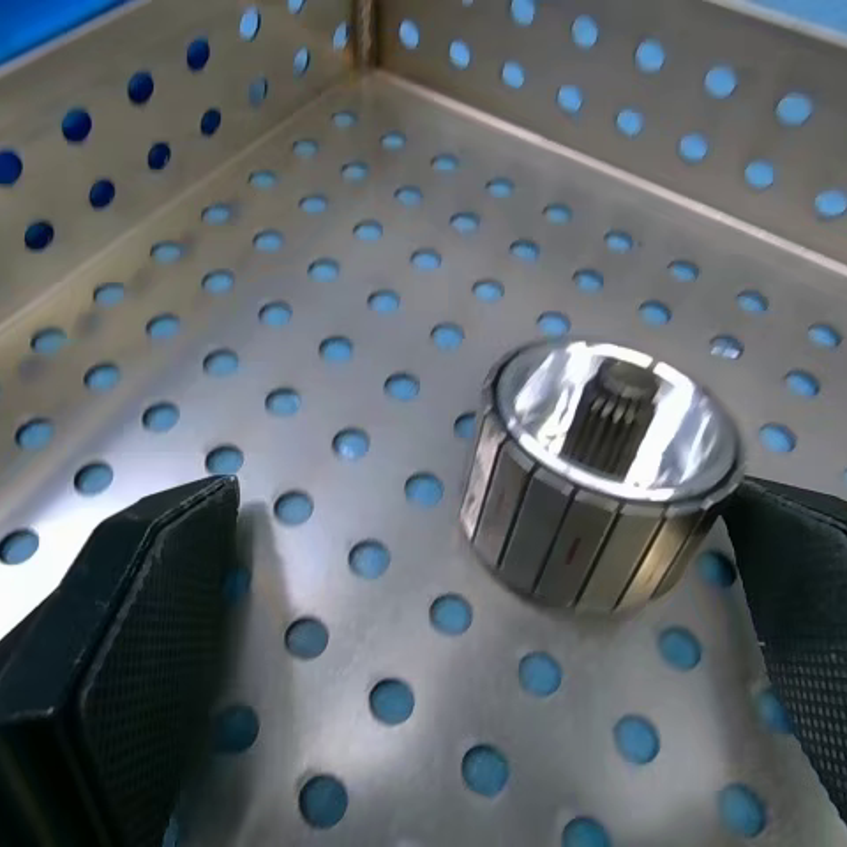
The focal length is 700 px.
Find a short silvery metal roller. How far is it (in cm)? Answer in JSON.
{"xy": [607, 459], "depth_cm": 8.8}
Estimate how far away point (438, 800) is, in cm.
8.5
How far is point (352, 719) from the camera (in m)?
0.09
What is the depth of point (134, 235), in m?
0.14
